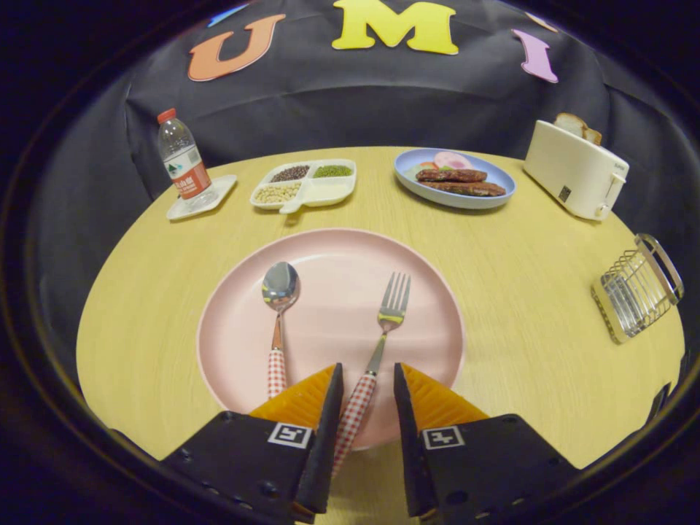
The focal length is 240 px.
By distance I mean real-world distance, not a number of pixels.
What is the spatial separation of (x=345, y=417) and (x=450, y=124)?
76.1 cm

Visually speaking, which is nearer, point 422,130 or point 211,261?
point 211,261

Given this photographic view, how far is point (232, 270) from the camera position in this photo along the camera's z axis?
20.3cm

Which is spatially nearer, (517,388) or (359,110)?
(517,388)

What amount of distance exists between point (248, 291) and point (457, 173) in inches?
12.90

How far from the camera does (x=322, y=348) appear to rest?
17.0cm

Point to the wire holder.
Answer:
(638, 287)

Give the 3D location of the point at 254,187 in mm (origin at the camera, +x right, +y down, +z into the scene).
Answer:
(-187, -163, 403)

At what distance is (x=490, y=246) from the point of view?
0.796 feet

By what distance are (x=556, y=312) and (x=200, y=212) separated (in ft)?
1.745

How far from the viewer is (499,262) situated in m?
0.224

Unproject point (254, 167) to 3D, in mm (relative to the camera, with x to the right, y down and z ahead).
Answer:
(-233, -258, 484)

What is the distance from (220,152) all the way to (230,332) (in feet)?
2.258

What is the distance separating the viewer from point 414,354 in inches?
6.20

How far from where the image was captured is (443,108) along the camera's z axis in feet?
1.586

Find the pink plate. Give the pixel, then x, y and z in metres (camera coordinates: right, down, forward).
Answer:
(333, 255), at (-0.017, -0.008, 0.236)

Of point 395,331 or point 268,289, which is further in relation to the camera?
point 268,289

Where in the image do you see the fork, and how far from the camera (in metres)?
[377, 359], 0.156 metres

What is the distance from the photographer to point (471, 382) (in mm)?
136

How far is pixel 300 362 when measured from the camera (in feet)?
0.531
